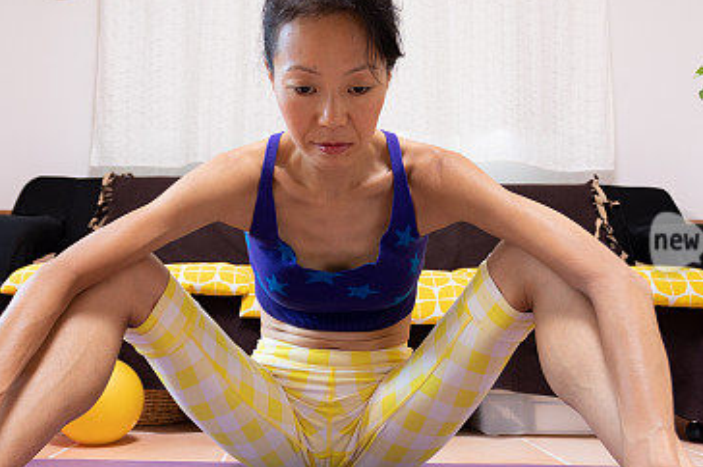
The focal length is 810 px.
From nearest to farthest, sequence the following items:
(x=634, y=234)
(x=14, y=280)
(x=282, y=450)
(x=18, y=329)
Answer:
(x=18, y=329)
(x=282, y=450)
(x=14, y=280)
(x=634, y=234)

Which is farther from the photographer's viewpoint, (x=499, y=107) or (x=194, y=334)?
(x=499, y=107)

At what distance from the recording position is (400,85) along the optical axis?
152 inches

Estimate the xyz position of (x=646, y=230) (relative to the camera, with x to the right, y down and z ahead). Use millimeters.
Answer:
(1197, -10, 3393)

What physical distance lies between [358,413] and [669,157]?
9.92ft

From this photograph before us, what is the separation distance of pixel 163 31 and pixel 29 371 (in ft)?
10.0

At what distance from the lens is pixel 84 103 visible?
387 centimetres

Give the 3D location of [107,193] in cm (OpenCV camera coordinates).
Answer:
(-101, -16, 330)

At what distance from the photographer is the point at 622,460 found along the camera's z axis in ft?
3.31

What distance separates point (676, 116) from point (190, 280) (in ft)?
8.50

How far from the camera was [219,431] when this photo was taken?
1.39 meters

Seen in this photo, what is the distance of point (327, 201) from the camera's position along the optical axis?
133cm

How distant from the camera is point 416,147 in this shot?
1355 millimetres

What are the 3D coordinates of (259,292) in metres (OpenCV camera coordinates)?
(-0.18, 0.11, 1.54)

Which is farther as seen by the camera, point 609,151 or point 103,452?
point 609,151

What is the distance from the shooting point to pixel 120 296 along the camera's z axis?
3.71ft

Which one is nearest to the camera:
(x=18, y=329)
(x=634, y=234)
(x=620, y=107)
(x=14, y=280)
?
(x=18, y=329)

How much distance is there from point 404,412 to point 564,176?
108 inches

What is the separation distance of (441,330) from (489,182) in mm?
268

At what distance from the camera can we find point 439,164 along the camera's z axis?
4.26 feet

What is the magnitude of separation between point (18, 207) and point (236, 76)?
117cm

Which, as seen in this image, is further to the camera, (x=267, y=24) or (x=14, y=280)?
(x=14, y=280)

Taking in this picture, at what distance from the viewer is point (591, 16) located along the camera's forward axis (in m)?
3.96
